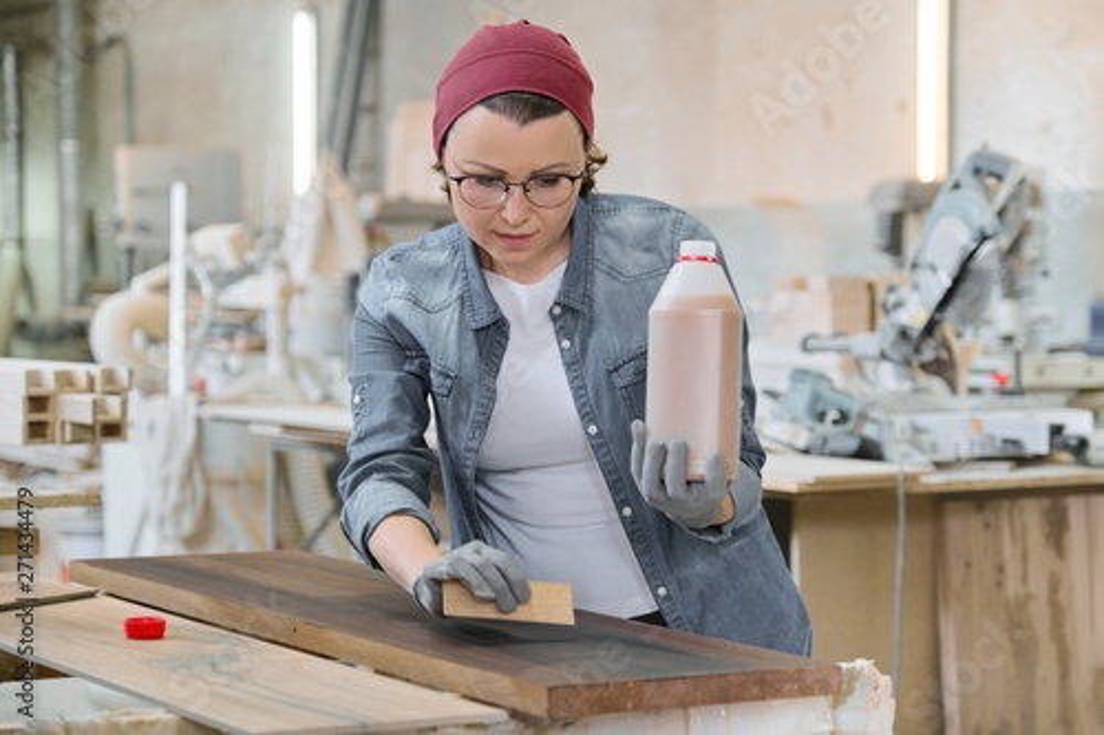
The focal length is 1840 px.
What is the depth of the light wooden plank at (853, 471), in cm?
353.1
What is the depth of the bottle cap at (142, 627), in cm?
198.2
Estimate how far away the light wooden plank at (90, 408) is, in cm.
257.2
